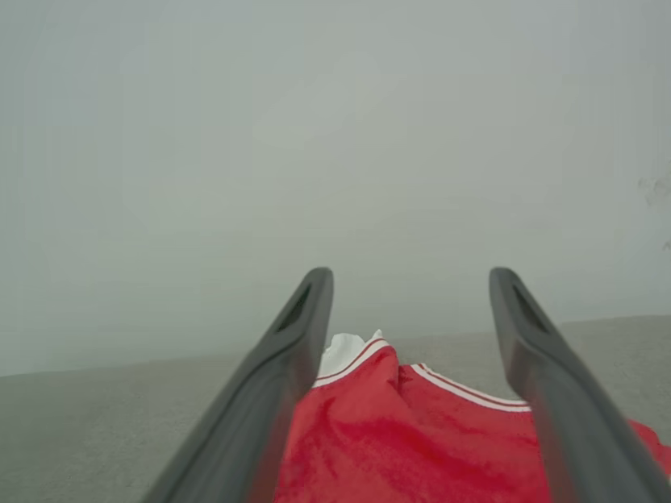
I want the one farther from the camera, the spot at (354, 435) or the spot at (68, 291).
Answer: spot at (68, 291)
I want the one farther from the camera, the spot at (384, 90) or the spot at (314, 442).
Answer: spot at (384, 90)
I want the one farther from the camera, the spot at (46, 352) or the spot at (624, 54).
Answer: spot at (46, 352)
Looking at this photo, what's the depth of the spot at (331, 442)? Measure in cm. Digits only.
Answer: 29.8
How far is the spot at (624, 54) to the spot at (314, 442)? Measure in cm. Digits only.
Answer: 59.0
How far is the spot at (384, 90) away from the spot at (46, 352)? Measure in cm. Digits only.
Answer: 82.2
